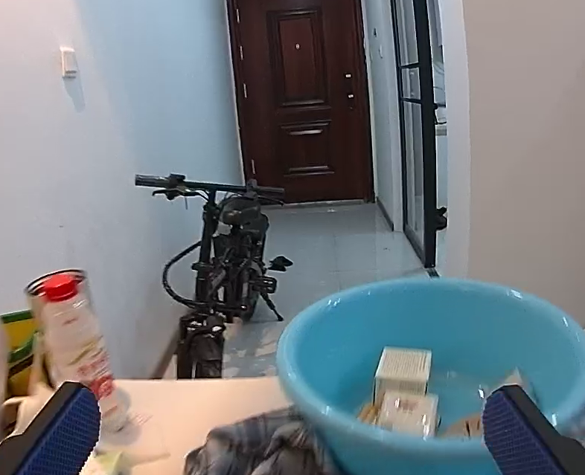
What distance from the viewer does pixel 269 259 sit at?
304.3cm

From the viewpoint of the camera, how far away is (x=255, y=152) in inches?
160.39

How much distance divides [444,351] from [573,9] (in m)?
1.475

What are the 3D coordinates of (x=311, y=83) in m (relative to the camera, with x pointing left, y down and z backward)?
(-0.168, -1.358, -3.871)

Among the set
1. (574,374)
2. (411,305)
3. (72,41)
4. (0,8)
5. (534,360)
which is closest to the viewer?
(574,374)

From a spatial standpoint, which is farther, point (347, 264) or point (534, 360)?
point (347, 264)

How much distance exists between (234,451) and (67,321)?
21.6 cm

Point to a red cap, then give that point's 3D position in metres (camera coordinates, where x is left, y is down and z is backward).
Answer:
[59,288], at (0.239, 0.051, -0.424)

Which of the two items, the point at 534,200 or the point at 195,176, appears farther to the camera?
the point at 195,176

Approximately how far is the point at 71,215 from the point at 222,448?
3.408 feet

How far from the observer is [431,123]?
2.432 meters

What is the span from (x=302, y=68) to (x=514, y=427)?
4.046 m

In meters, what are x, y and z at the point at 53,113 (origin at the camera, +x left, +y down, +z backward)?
(0.672, -0.356, -1.131)

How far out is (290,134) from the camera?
4010 millimetres

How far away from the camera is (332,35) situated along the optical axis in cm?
372.7

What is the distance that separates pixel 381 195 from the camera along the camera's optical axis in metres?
3.878

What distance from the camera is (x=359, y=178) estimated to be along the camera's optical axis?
4098mm

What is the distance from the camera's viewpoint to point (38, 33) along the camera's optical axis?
40.50 inches

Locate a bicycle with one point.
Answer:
(224, 264)

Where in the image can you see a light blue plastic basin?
(440, 353)
